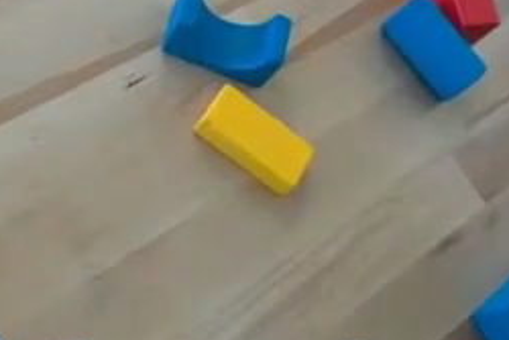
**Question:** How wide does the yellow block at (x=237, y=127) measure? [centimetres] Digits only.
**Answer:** 3.1

